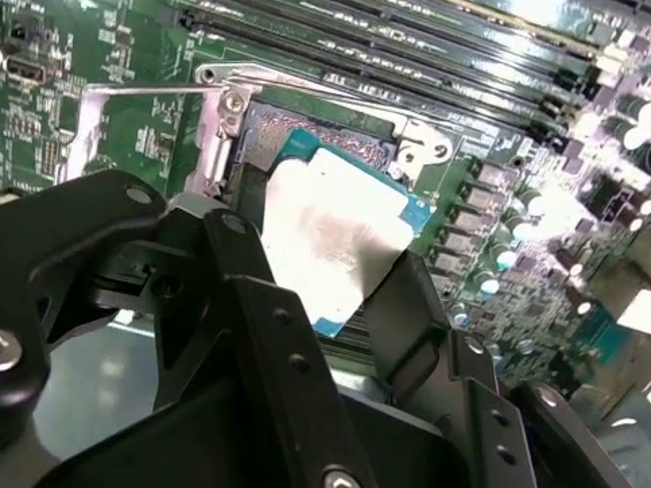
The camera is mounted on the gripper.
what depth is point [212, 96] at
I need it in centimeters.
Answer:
about 19.2 centimeters
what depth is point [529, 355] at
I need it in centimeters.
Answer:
about 26.9 centimeters
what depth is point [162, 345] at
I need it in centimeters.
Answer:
about 10.8 centimeters
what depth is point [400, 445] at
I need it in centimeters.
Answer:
about 8.6 centimeters
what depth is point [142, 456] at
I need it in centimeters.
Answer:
about 6.3 centimeters
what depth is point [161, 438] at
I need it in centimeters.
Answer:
about 6.6 centimeters
